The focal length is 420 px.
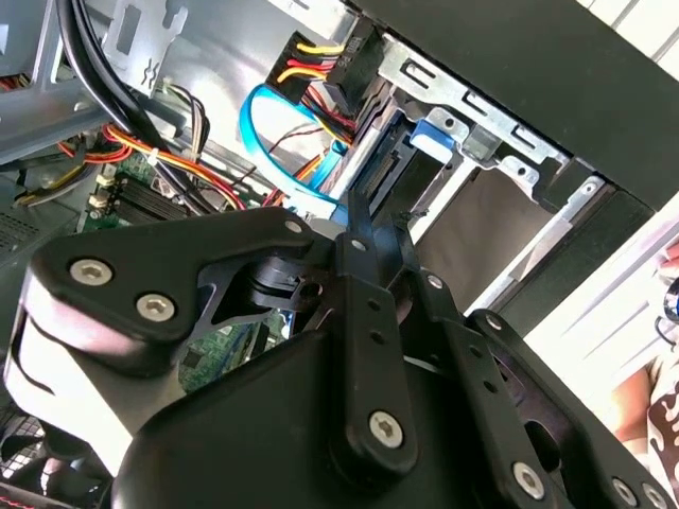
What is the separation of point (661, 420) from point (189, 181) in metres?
0.689

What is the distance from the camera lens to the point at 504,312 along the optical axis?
0.593 feet

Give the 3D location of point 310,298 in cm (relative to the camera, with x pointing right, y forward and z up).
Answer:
(-0.8, 11.4, -1.3)

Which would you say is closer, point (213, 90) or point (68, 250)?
point (68, 250)

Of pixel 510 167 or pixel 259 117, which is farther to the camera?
pixel 259 117

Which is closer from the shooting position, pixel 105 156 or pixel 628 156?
pixel 628 156

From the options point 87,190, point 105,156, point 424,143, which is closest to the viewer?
point 424,143

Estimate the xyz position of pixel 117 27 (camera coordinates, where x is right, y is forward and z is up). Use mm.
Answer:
(-125, 235, 128)

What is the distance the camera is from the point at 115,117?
21.6 cm

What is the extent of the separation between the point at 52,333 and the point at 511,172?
160 millimetres

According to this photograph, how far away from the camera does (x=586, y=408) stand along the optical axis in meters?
0.095

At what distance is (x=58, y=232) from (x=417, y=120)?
0.306m

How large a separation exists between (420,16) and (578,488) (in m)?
0.130

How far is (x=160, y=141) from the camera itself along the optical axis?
237 mm

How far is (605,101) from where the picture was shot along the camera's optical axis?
13.8cm

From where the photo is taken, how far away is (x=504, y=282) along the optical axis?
181mm

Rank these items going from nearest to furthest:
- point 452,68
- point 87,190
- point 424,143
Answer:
point 452,68 < point 424,143 < point 87,190

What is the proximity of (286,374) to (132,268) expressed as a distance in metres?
0.033

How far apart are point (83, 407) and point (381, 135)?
0.470 ft

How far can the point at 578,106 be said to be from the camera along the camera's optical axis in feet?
0.458

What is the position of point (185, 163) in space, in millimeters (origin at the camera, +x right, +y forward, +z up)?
(-85, 234, 49)

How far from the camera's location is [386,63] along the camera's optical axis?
0.141 m

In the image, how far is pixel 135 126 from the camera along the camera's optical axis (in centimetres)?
22.5
